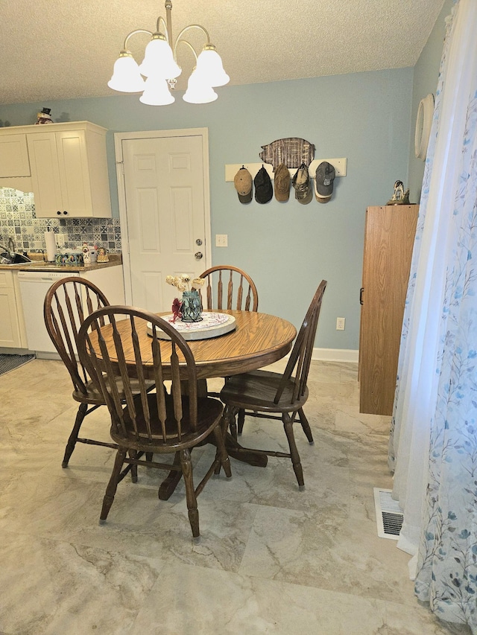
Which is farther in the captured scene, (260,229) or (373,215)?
(260,229)

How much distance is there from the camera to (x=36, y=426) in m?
2.64

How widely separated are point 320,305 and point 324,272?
1.96 m

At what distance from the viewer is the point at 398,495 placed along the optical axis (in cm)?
184

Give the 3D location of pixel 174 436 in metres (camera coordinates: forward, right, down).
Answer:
(1.61, -0.25, 0.46)

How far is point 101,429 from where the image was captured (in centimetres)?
260

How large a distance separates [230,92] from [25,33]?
1.63 metres

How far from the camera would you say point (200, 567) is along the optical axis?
152 centimetres

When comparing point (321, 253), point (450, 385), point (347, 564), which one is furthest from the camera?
point (321, 253)

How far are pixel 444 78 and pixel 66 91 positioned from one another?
335cm

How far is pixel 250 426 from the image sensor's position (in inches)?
104

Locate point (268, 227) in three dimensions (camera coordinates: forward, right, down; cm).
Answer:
(376, 27, -82)

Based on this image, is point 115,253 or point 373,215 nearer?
point 373,215

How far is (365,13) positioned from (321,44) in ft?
1.47

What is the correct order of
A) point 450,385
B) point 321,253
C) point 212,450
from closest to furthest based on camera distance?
point 450,385 < point 212,450 < point 321,253

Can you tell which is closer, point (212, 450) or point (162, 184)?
point (212, 450)

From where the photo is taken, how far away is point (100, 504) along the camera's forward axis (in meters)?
1.89

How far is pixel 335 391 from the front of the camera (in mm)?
3137

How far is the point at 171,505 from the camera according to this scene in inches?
73.7

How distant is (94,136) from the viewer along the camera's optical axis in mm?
3781

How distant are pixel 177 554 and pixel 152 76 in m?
1.95

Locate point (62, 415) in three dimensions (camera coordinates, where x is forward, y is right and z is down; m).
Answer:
(2.79, -1.19, 0.66)

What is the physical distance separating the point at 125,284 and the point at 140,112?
163 centimetres
